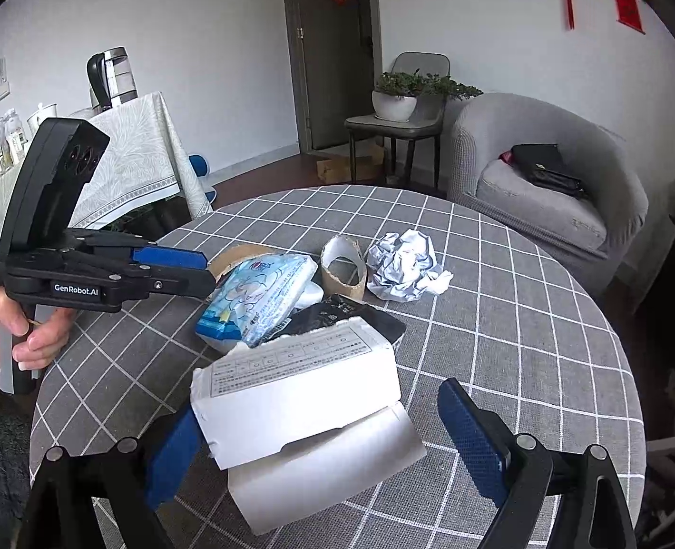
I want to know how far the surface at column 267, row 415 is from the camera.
about 88 millimeters
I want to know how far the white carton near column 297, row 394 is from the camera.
about 91 millimeters
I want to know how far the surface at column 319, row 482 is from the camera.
about 85 millimeters
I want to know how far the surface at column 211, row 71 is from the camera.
about 1506 millimeters
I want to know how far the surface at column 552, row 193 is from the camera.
about 770 millimeters
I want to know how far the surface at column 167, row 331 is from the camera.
about 184 millimeters
